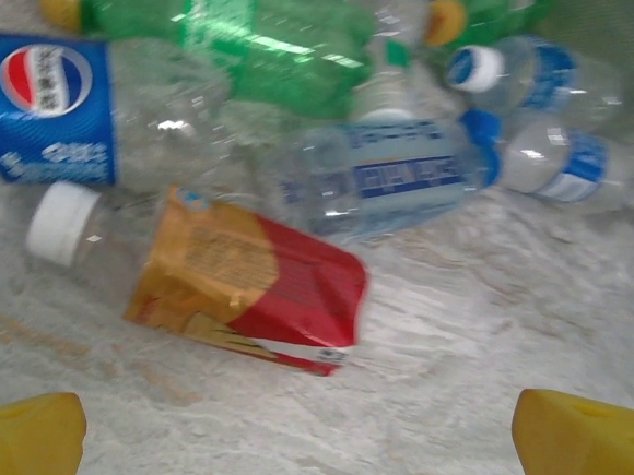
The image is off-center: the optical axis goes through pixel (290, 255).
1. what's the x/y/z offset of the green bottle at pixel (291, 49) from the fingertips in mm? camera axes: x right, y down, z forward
(-1, -138, 120)
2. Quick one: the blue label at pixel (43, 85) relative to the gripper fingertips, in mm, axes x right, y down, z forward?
(-85, -93, 51)
